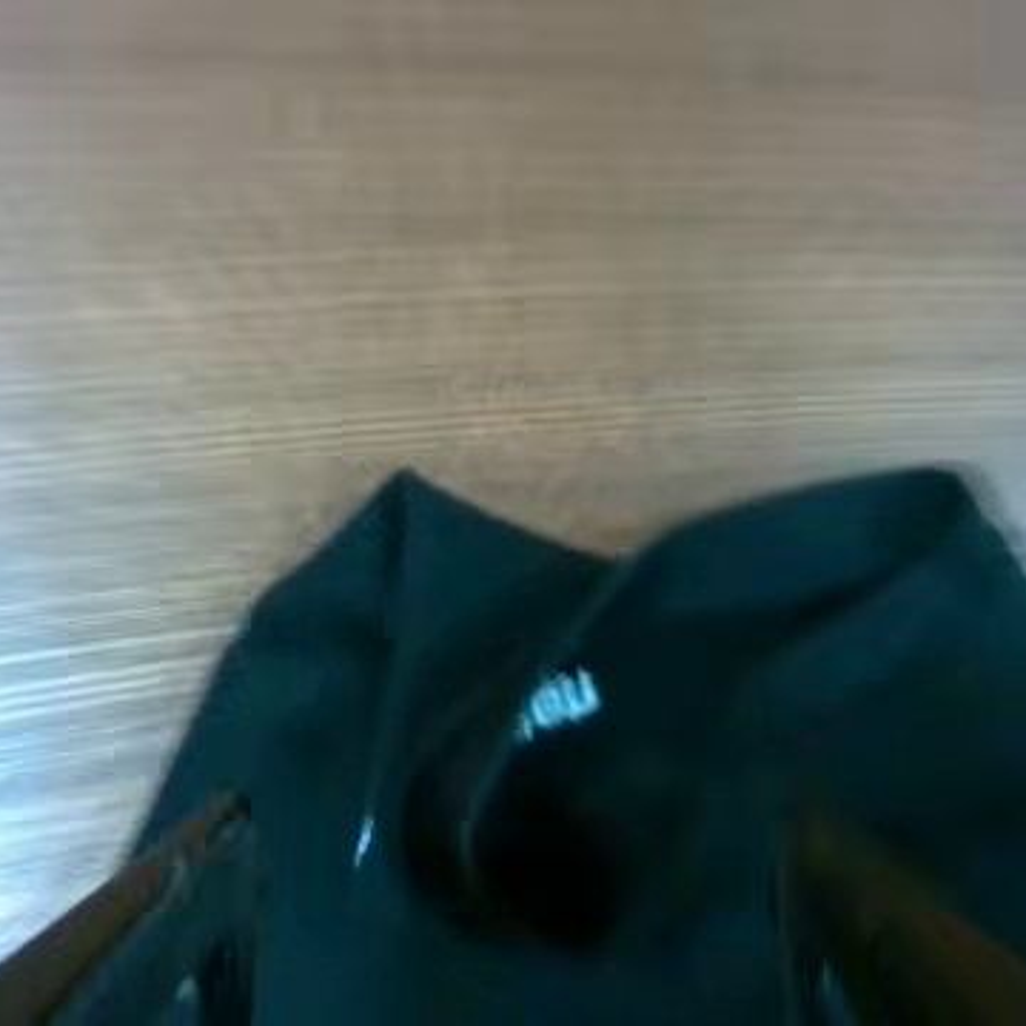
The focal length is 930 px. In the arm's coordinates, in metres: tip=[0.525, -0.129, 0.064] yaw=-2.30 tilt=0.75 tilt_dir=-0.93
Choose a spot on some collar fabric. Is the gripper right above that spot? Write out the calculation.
Collar fabric: pixel (756, 656)
Going straight down, the gripper lands at: (446, 814)
Error right in the picture ≈ 0.060 m
Error up in the picture ≈ 0.029 m
Picture right, in the arm's axes = (cos(yaw), sin(yaw)) = (cos(-2.30), sin(-2.30)) = (-0.666, -0.746)
Picture up, in the arm's axes = (-sin(yaw), cos(yaw)) = (0.746, -0.666)
Move = error right × picture right + error up × picture up = 0.060 × (-0.666, -0.746) + 0.029 × (0.746, -0.666) = (-0.018, -0.064) m
Target = tip + move = (0.525, -0.129) + (-0.018, -0.064) = (0.507, -0.193) m
Length of the move = √((-0.018)² + (-0.064)²) = 0.066 m
Lined up (within 0.02 m)? 0.066 ≥ 0.02, so no
